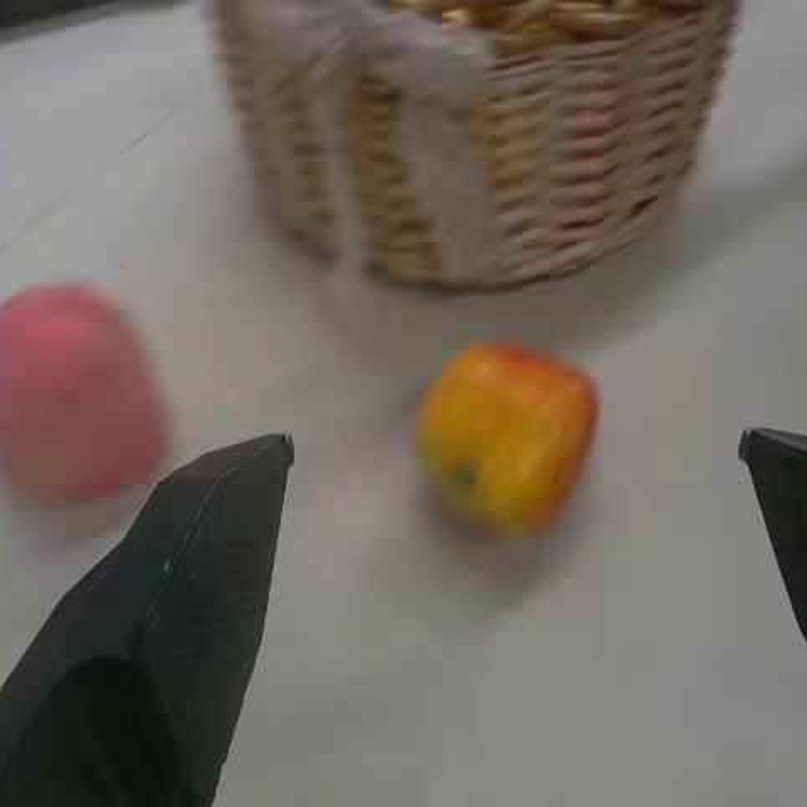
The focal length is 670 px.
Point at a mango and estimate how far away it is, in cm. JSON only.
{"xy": [506, 434], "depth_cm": 17.5}
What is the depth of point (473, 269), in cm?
22.9
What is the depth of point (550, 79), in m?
0.17
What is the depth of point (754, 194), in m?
0.29
